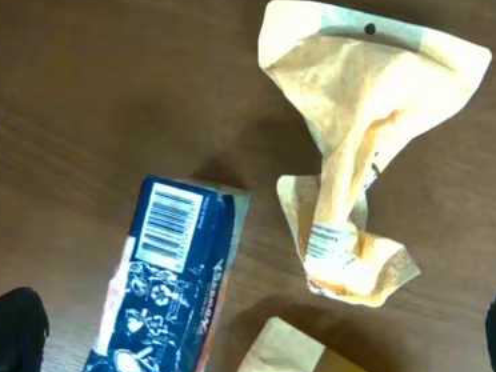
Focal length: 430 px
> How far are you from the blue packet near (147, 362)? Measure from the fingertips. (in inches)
roughly 7.3in
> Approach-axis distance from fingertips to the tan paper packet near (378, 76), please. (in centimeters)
roughly 18.8cm
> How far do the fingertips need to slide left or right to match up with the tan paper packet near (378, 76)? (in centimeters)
right: 6.0cm
